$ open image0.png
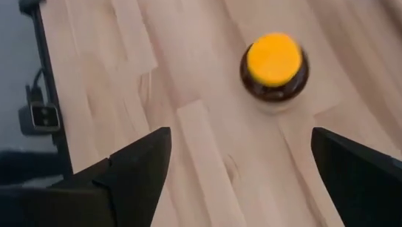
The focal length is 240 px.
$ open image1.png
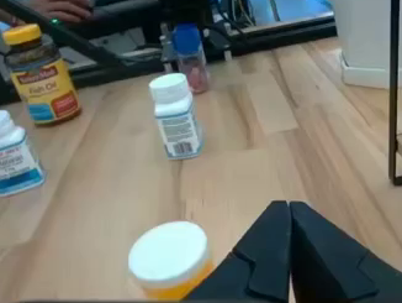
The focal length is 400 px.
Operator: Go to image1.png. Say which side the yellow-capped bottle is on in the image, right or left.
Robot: left
